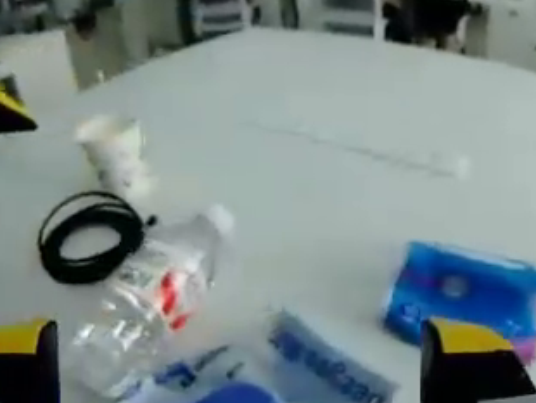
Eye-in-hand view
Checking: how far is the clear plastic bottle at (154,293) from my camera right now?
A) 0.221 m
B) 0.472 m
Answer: A)
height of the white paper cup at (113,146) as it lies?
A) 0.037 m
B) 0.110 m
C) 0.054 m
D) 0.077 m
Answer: D)
